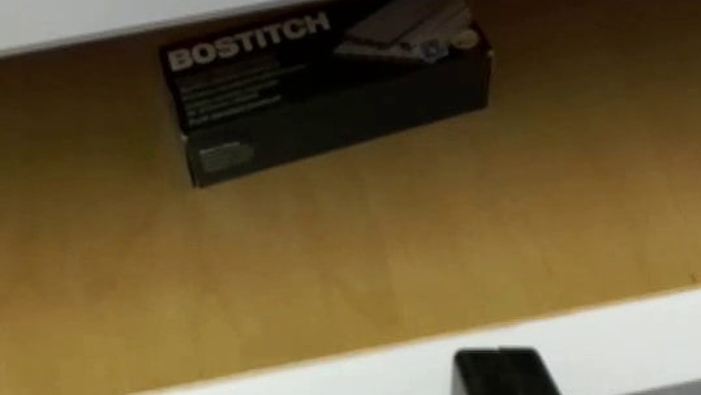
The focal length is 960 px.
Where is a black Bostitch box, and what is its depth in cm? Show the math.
Location: (326, 82)
Opposite edges: (175, 117), (482, 30)
Apparent span = sqrt((482 - 175)^2 + (117 - 30)^2) = 319 px
Actual span ≈ 11.1 cm
Distance = focal length * actual span / apparent span = 960 * 11.1 / 319 = 33.4 cm
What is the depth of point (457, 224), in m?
0.32
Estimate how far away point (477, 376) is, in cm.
15.5
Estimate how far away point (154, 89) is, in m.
0.36
